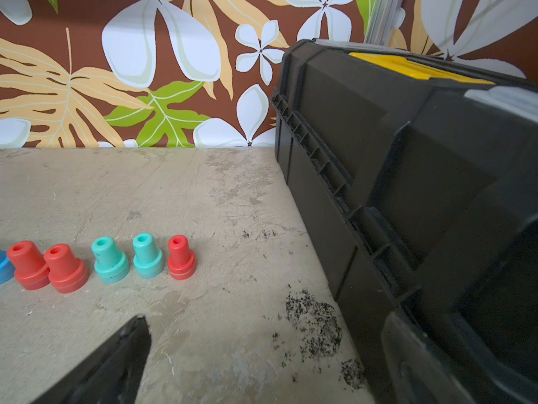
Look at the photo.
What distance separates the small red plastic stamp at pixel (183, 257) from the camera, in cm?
The camera is 22.4 centimetres from the small red plastic stamp at pixel (183, 257).
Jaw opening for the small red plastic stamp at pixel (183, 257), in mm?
25 millimetres wide.
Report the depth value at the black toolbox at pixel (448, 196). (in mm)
Roughly 110 millimetres.
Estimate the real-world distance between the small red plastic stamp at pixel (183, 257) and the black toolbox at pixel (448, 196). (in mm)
About 206 millimetres, straight-line.
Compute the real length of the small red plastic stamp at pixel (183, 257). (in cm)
It's about 4.2 centimetres long.
